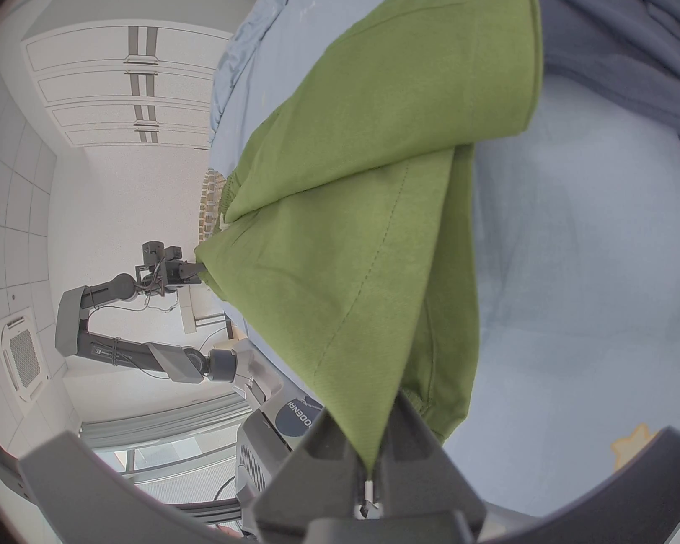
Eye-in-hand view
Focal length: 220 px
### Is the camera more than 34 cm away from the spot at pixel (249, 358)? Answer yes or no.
Yes

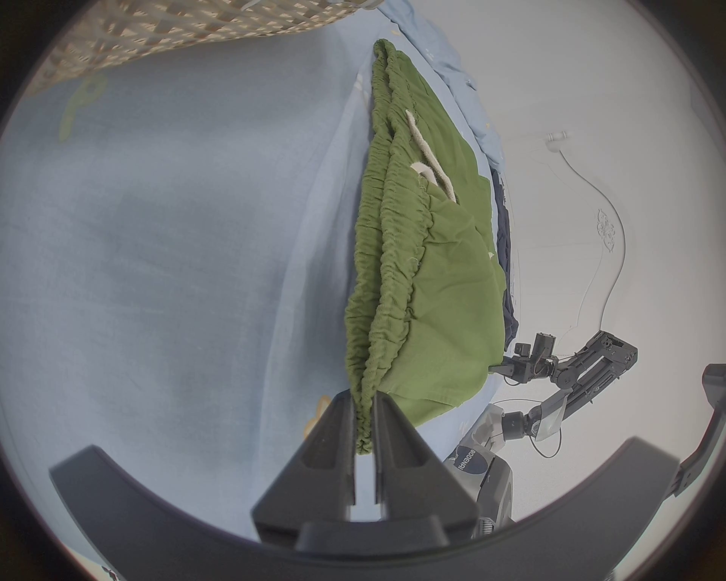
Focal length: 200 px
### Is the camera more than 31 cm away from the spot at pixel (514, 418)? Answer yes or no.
Yes

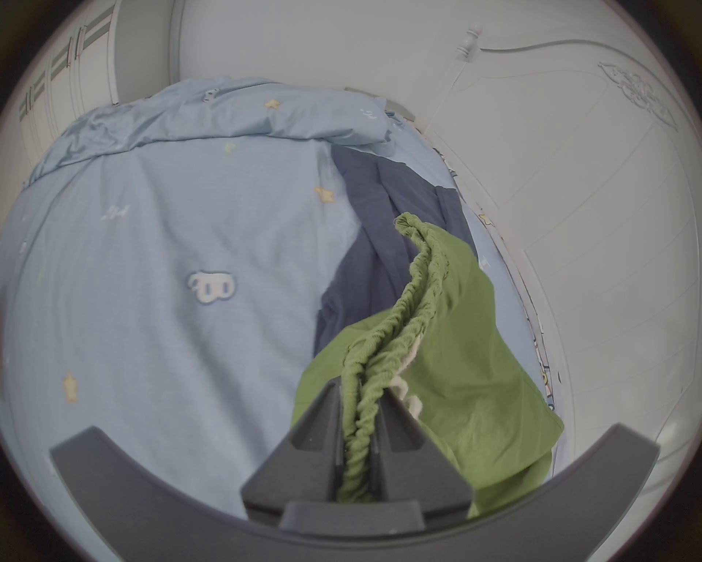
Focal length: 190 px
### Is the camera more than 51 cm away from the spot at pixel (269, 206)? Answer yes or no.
No

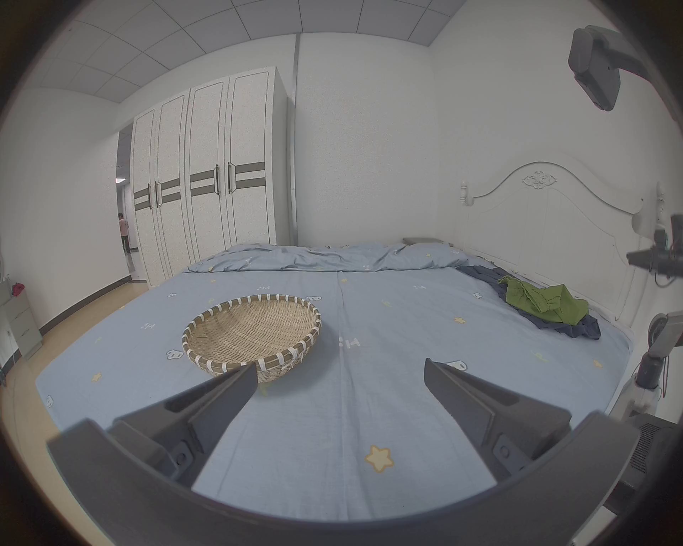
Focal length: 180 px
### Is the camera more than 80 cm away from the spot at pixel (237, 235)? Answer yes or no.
Yes

